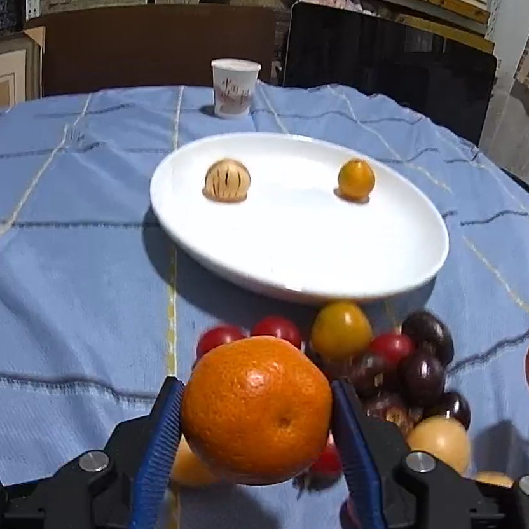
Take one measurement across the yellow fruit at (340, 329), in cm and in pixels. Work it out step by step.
True span: about 3.7 cm
Opposite edges: (313, 348), (364, 314)
Span in the image = sqrt((364 - 313)^2 + (348 - 314)^2) = 61 px
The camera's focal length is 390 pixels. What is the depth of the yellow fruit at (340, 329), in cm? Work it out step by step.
Distance = focal length * true span / span in the image = 390 * 3.7 / 61 = 23.7 cm
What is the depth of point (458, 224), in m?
0.378
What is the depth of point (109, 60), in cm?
111.4
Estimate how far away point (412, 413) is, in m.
0.195
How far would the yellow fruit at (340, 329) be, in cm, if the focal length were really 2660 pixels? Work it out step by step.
Distance = focal length * true span / span in the image = 2660 * 3.7 / 61 = 161.3 cm
